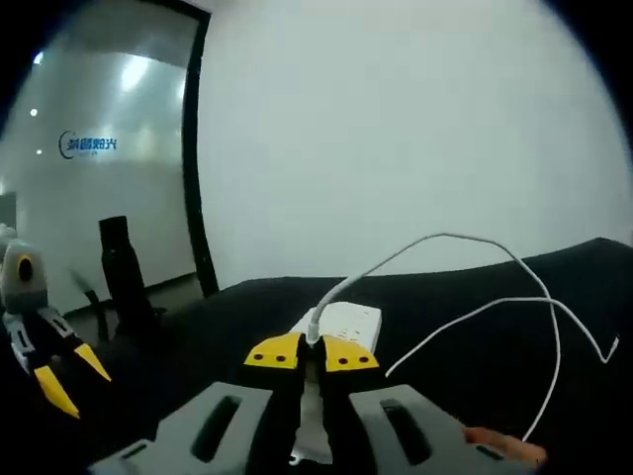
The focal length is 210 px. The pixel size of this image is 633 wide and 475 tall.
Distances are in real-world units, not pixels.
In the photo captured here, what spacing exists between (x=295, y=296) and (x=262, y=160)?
15.01 inches

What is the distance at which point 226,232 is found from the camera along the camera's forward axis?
667 mm

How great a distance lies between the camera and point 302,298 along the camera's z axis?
41.4cm

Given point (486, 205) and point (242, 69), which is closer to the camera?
point (486, 205)

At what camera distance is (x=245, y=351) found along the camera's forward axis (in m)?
0.236

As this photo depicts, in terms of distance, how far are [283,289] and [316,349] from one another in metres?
0.402

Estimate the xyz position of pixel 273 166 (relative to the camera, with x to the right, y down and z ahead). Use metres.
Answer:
(-0.116, -0.193, 0.545)

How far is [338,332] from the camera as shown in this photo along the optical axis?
201mm

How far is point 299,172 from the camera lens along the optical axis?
518 mm

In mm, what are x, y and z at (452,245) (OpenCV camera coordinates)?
(302, 20, 391)

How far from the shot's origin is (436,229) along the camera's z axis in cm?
40.2

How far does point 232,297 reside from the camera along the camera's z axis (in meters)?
0.475

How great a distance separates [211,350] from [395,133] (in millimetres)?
537

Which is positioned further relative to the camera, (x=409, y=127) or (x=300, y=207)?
(x=300, y=207)

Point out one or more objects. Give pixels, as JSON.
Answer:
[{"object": "thin white cable", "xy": [550, 301]}]

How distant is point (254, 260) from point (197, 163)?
45.0 cm

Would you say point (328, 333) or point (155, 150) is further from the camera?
point (155, 150)

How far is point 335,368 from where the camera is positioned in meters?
0.073
